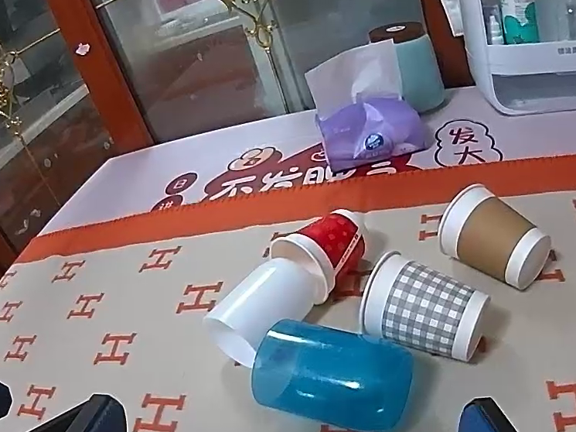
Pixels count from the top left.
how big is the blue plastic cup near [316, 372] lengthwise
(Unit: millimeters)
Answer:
around 113 mm
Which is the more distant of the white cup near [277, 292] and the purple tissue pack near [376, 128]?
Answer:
the purple tissue pack
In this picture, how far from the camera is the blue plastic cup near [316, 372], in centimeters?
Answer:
around 32.9 cm
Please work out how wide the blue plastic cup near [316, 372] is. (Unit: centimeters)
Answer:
around 6.7 cm
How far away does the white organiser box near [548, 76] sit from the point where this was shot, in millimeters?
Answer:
around 588 mm
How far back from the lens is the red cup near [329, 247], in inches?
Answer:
around 17.2 in
